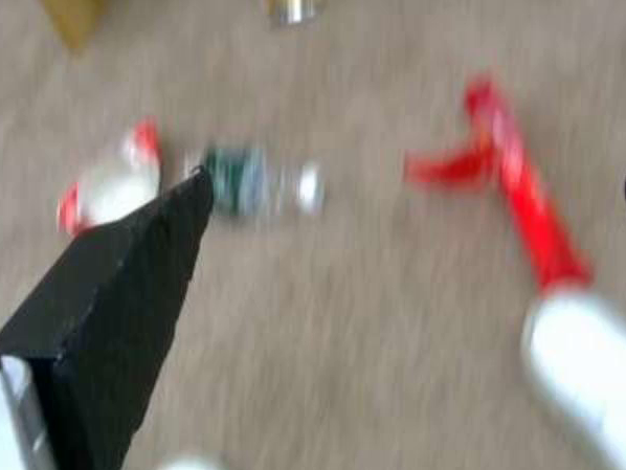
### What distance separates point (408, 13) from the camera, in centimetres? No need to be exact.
about 71 centimetres

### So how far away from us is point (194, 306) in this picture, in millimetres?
about 576 millimetres

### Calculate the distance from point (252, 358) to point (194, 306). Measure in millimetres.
about 98 millimetres

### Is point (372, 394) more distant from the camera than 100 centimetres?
no

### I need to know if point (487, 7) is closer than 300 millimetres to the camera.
no

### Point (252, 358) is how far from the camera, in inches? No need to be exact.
about 20 inches

